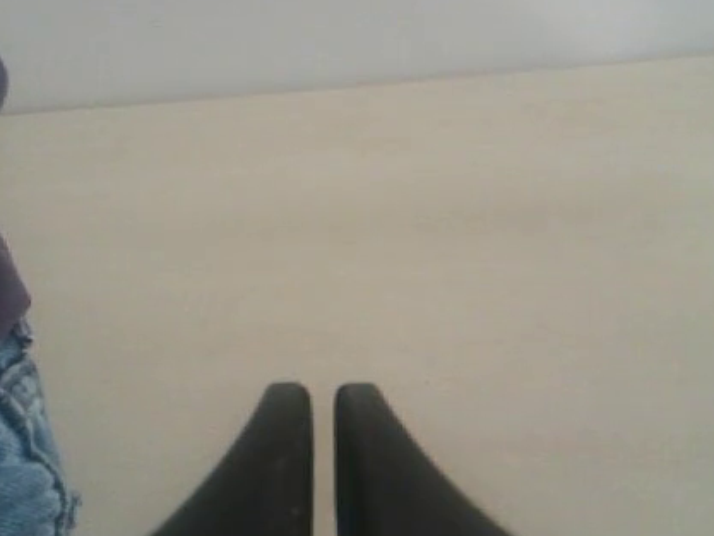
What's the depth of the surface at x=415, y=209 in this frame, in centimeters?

52.1

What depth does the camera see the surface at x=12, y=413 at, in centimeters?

18.9

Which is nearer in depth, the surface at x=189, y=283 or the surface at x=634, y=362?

surface at x=634, y=362

